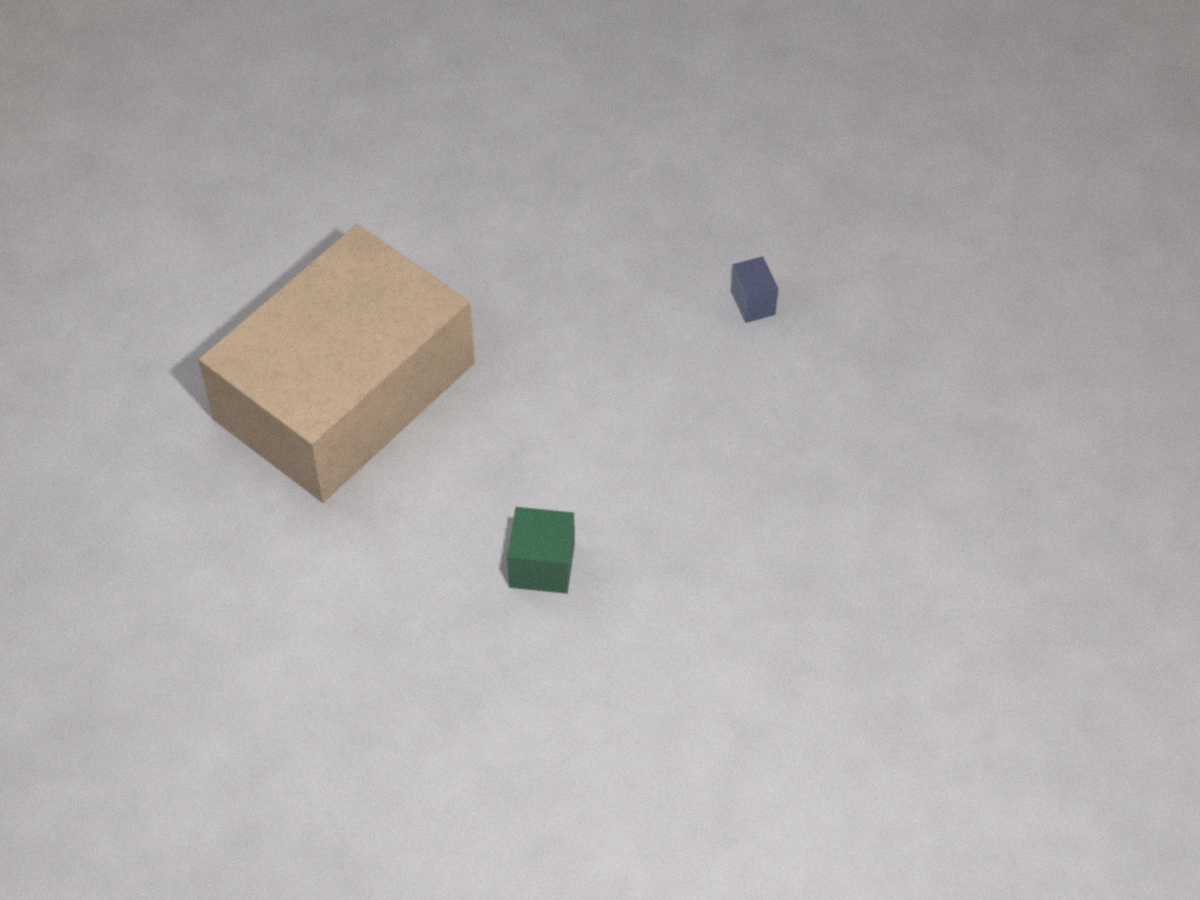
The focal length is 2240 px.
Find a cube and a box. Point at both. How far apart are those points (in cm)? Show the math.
Cube: at (541, 550), depth ≈ 189.2 cm
Box: at (339, 361), depth ≈ 194.8 cm
Gap across the image ≈ 24.0 cm
Depth gap = 194.8 − 189.2 = 5.6 cm
Total distance = √(gap across the image² + depth gap²) = √(24.0² + 5.6²) = 24.6 cm
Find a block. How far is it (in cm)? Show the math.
Location: (754, 289)
Edges: (746, 260), (762, 318)
Size in pixels = √((762 − 746)² + (318 − 260)²) = 60 px
Actual size ≈ 5.6 cm
Distance from the camera = focal length × actual size / size in pixels = 2240 × 5.6 / 60 = 209.1 cm
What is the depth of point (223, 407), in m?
1.987
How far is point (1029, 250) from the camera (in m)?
2.138
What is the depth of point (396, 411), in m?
1.991
